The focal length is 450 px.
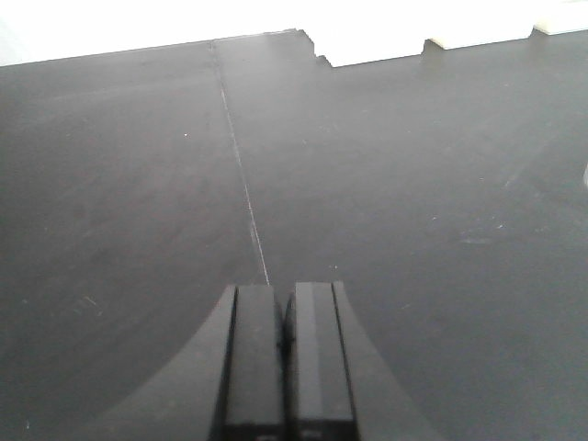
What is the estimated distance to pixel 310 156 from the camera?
1.416ft

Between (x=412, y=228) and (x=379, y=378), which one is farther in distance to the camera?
(x=412, y=228)

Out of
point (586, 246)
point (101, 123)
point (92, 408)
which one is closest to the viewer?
point (92, 408)

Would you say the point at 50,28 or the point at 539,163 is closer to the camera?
the point at 539,163

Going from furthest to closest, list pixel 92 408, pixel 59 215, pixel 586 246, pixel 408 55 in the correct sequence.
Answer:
pixel 408 55, pixel 59 215, pixel 586 246, pixel 92 408

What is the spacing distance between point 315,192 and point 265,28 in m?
0.47

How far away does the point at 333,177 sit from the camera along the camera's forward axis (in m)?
0.40

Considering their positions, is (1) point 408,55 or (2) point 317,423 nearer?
(2) point 317,423

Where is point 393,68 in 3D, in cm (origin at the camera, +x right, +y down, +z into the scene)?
(14.2, -17.0, 58.7)

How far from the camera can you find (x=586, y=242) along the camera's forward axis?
0.32 metres

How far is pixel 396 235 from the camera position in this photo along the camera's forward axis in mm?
336

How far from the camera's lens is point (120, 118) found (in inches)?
20.95

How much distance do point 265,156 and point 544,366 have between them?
28.3 cm

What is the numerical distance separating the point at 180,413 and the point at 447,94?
0.52 metres

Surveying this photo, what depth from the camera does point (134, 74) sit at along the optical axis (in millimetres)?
643

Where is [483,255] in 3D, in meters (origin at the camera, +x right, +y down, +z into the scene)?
(0.138, 0.039, 0.315)

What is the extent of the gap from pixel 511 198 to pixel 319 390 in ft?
1.11

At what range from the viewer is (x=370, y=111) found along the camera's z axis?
0.50 m

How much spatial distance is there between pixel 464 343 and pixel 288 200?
0.17 m

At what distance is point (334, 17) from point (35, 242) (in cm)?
43.9

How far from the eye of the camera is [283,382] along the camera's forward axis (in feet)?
0.27

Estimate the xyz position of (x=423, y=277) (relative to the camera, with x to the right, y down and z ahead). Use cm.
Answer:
(9.3, 5.2, 30.3)

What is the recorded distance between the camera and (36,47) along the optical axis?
70.5cm
